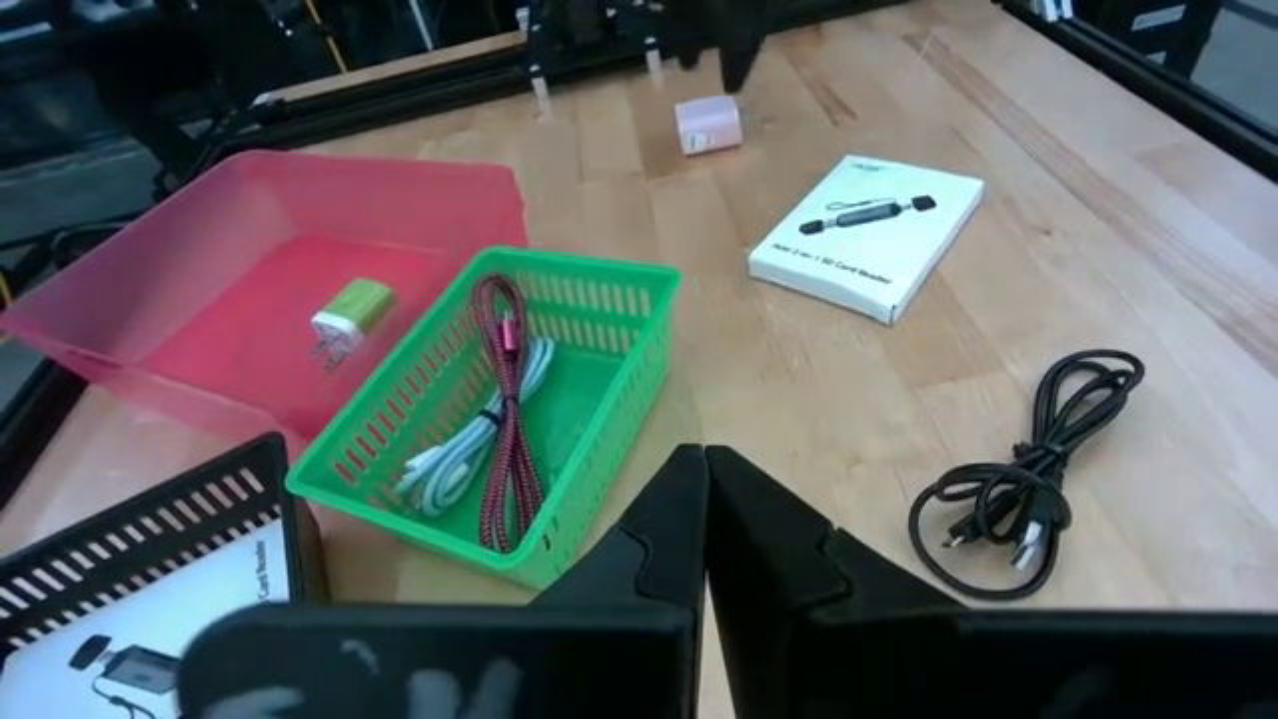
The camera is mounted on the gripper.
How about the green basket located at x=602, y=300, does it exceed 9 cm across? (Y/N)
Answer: Y.
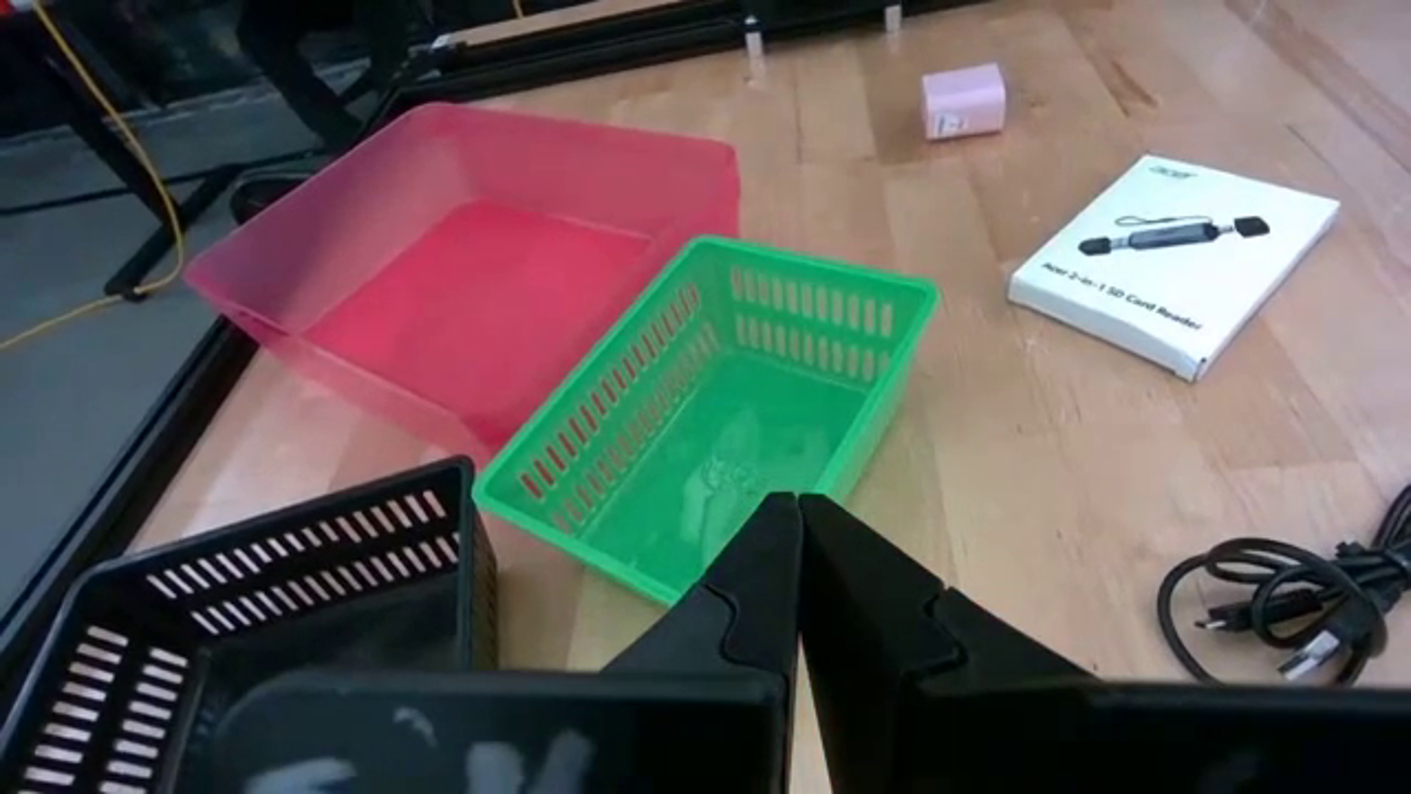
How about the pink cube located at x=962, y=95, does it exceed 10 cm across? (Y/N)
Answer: N.
